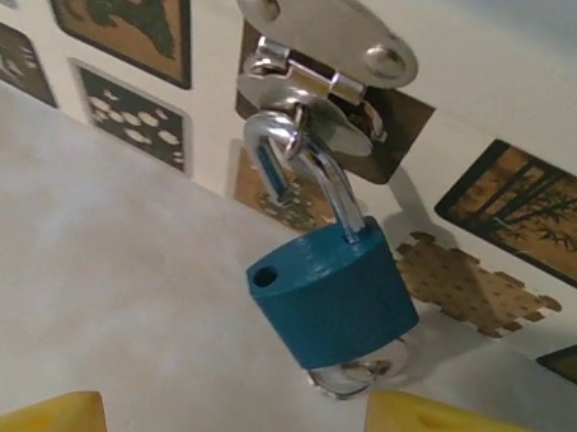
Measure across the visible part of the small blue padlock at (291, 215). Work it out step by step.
Actual size ≈ 4.7 cm
Edges: (246, 124), (362, 355)
Size in the image = √((362 − 246)² + (355 − 124)²) = 258 px
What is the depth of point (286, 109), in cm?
9.1
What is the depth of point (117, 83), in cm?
11.9
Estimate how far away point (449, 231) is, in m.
0.102
